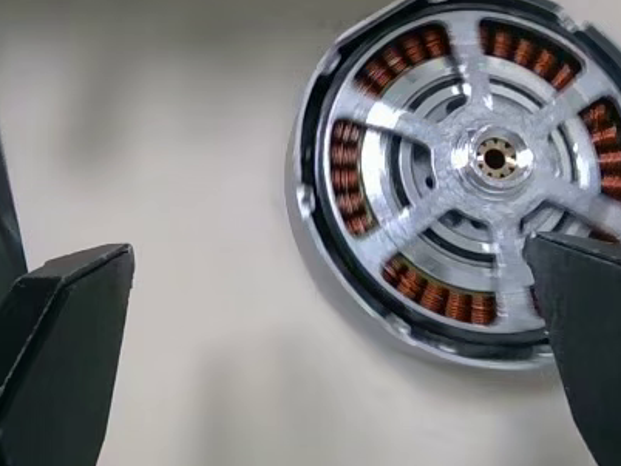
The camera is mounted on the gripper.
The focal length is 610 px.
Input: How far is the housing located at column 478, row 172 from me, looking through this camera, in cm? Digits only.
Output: 16
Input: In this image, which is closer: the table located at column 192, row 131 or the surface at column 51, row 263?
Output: surface at column 51, row 263
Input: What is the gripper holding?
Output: The gripper doesn't appear to be holding anything, though one finger overlaps the edge of the round metal part in view.
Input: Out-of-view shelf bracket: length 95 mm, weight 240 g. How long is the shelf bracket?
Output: The shelf bracket is 95 mm long.
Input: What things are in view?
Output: A silver motor-like part with copper windings, two dark gripper fingers and a pale surface are in view.
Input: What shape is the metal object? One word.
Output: Round
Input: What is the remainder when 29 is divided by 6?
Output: The remainder is 5.
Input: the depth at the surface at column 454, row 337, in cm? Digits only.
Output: 15
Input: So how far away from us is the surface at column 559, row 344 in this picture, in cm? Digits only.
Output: 10
